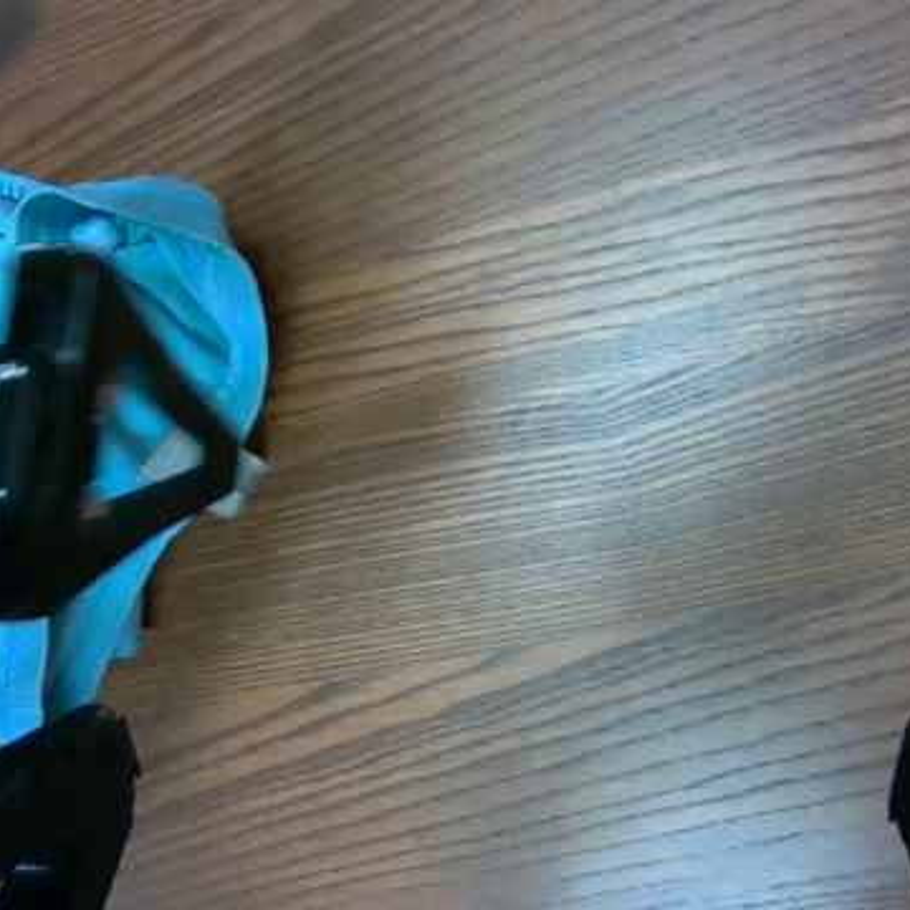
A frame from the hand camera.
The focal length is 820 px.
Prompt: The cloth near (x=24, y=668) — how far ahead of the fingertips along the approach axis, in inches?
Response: 5.9 in.

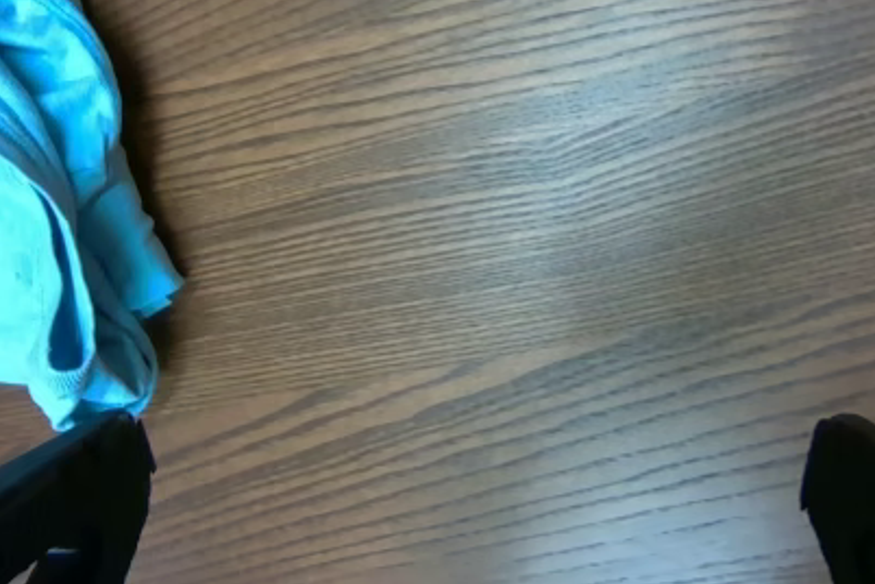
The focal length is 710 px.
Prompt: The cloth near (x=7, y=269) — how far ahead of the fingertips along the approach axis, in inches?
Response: 7.5 in.

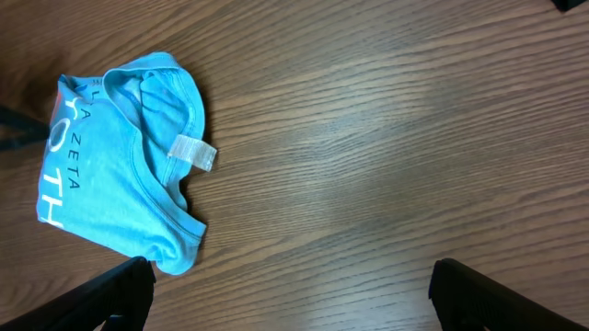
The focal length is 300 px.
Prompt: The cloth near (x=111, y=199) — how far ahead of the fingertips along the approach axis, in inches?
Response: 7.4 in.

